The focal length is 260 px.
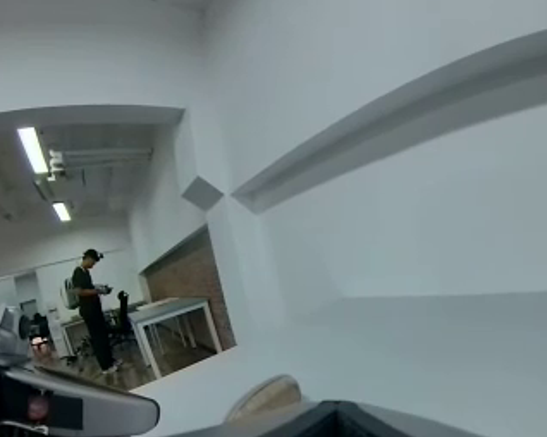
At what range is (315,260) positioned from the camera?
4.415ft

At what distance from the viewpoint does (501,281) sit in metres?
0.620

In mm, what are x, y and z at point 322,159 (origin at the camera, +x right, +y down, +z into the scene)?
(228, -290, 1252)

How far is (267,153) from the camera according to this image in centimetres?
136.5

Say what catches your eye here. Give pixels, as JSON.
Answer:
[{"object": "case", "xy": [265, 398]}]

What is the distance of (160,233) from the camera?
3636 millimetres

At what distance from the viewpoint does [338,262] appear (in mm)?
1219

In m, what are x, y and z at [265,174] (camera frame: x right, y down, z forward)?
(-0.045, -0.242, 1.478)

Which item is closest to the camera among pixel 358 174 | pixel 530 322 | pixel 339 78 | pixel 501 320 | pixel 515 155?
pixel 530 322

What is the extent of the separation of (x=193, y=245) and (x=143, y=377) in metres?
1.827

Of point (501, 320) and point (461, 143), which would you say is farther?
point (461, 143)

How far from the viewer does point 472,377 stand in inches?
12.06

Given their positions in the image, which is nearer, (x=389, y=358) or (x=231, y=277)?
(x=389, y=358)

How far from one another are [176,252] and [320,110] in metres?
3.026

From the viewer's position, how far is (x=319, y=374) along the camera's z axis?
1.677 feet

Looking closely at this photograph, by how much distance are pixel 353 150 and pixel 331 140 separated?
0.356 ft

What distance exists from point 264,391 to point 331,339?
388mm

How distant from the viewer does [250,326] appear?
165.8 cm
